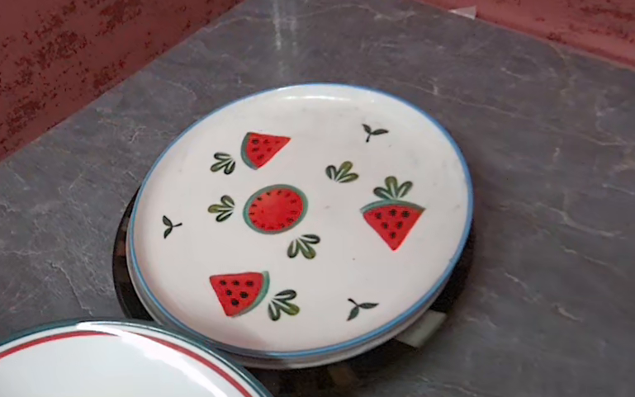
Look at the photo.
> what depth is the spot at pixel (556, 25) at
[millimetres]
Looks like 547 mm.
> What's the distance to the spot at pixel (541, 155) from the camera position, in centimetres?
Around 43.4 cm.
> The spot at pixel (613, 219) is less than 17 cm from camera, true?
no
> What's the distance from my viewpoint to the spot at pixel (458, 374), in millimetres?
That's 322 mm.
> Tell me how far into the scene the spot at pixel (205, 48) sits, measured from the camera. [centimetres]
It's roughly 56.4 cm from the lens.
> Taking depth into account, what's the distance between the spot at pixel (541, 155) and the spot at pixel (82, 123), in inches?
Around 14.7 in, point to point.
